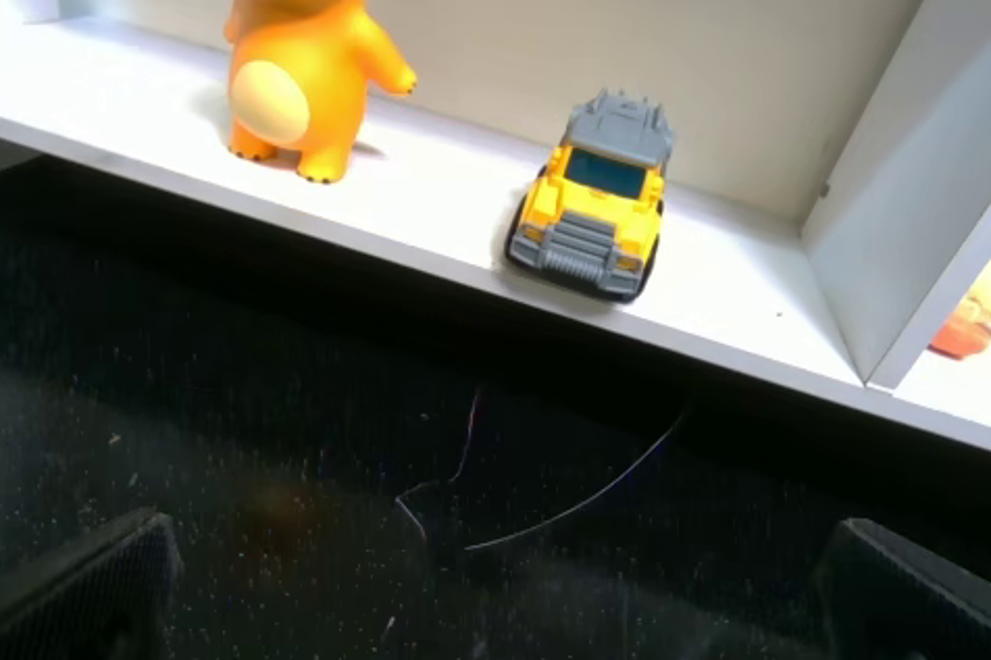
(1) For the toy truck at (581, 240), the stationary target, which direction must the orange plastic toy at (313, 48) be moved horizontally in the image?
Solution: Right.
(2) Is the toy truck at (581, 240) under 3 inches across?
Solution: Yes.
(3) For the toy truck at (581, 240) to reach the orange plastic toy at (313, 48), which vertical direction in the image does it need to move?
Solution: Up.
